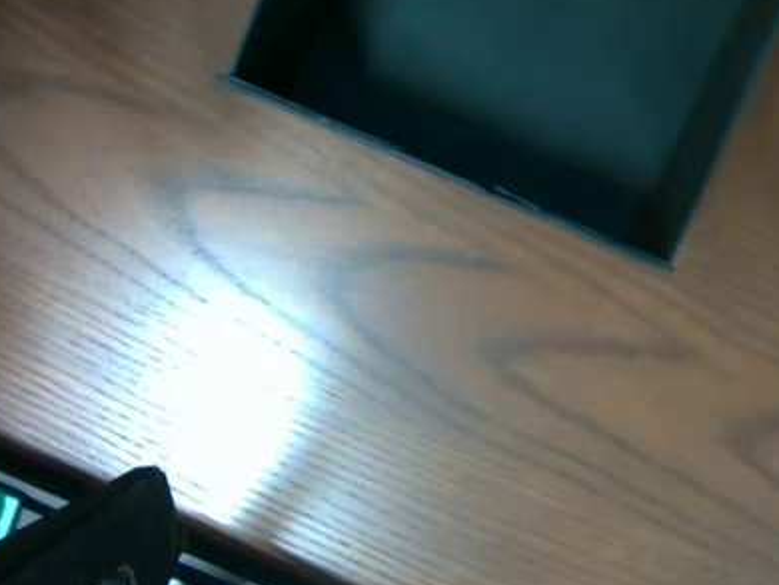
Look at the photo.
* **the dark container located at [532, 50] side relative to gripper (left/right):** Right
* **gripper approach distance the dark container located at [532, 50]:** 0.278 m
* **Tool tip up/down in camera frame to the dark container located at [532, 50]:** Up
